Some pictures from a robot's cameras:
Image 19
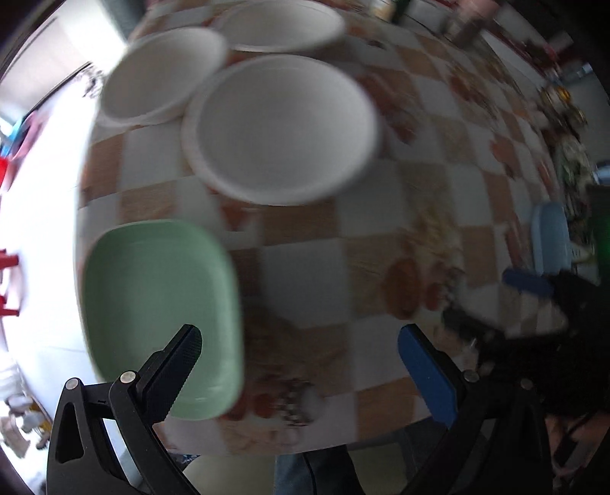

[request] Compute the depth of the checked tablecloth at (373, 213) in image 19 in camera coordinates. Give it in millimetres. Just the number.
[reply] 178
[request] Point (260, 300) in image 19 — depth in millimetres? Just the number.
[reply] 168
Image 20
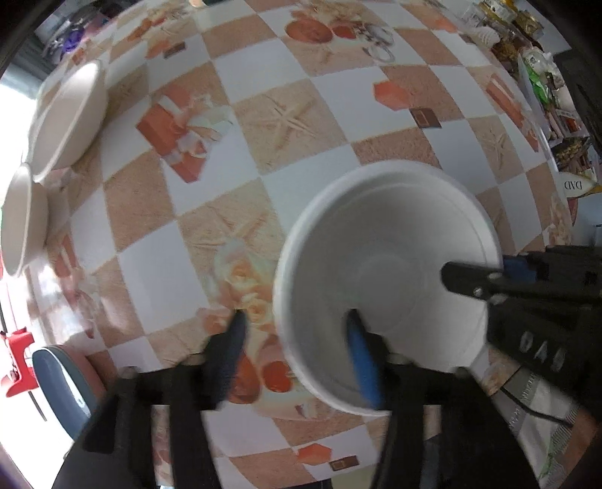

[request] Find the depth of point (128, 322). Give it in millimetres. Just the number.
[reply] 175
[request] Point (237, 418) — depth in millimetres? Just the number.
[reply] 175
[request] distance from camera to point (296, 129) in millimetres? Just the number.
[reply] 172
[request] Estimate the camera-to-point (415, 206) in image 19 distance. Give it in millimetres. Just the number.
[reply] 182
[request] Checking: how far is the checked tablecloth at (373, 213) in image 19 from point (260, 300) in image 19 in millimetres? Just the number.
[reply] 109
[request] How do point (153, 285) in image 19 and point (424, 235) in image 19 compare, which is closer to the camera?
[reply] point (153, 285) in image 19
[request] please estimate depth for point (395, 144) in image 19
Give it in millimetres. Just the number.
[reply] 181
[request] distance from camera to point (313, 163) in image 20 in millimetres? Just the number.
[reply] 173
